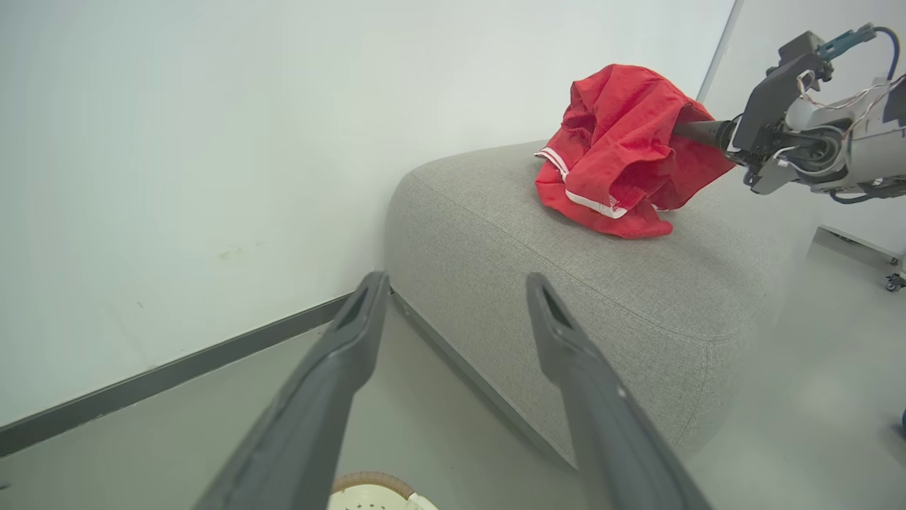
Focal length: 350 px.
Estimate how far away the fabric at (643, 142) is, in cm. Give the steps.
Actual span ≈ 18.4 cm
Endpoints: (596, 231), (673, 86)
Span in the image = √((673 - 596)² + (231 - 86)²) = 164 px
Distance from the camera = focal length × actual span / span in the image = 350 × 18.4 / 164 = 39.3 cm
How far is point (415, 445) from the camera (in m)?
0.538
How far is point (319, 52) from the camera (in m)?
0.461
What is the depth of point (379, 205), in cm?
66.1
